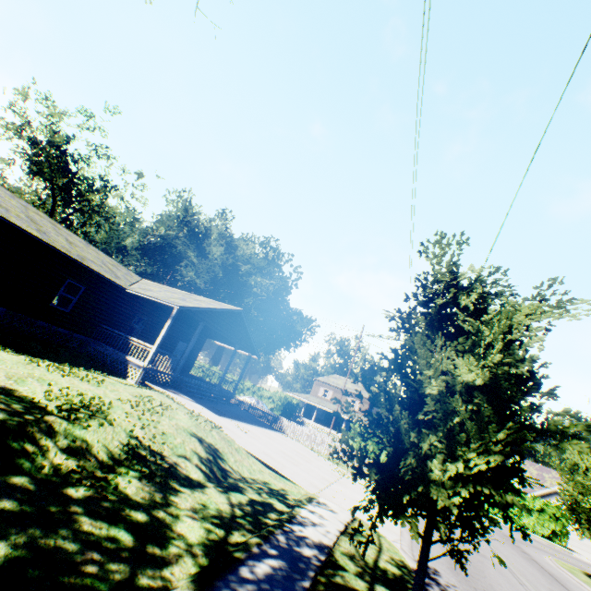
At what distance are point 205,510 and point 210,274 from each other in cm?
6180

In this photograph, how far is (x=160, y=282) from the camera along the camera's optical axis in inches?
2744

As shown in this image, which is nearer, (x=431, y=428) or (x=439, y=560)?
(x=431, y=428)

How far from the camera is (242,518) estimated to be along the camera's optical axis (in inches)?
269

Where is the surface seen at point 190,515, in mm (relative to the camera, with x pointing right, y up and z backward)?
(-2123, -4460, -5984)

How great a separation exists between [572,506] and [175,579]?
24.3 m

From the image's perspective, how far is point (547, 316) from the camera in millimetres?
4273

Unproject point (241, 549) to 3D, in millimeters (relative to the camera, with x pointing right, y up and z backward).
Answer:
(-975, -4591, -5332)

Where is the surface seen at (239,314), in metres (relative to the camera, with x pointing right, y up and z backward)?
(-4.17, -1.41, -22.03)

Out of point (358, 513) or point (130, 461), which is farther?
point (358, 513)

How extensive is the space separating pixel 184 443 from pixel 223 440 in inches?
104

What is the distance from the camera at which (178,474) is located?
7355 millimetres

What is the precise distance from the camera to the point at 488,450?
154 inches

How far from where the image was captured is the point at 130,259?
67.4 metres

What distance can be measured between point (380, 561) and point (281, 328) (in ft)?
213

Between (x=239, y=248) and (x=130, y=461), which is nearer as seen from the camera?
(x=130, y=461)

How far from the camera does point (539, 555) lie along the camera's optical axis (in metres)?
18.5

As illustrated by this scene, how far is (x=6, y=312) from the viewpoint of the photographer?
13891mm

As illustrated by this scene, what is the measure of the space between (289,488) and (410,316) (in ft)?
28.7

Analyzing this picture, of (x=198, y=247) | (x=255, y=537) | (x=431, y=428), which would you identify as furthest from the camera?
(x=198, y=247)

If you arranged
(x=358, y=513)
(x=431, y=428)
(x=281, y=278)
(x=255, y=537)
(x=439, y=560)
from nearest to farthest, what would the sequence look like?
(x=431, y=428)
(x=255, y=537)
(x=439, y=560)
(x=358, y=513)
(x=281, y=278)

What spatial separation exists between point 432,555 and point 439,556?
7718mm

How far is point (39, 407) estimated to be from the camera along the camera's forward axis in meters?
6.54
